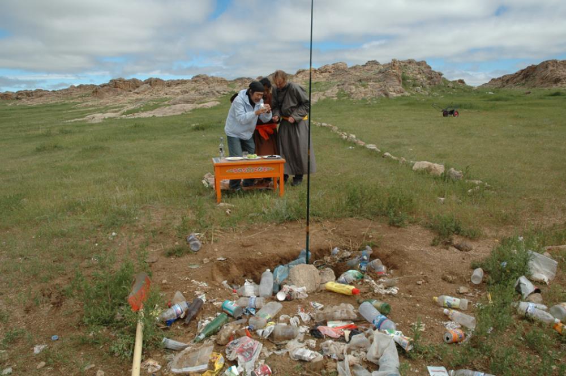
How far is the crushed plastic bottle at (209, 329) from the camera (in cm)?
291.2
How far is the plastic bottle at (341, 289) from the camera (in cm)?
345.9
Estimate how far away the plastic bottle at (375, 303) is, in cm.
304.7
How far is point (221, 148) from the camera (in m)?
6.219
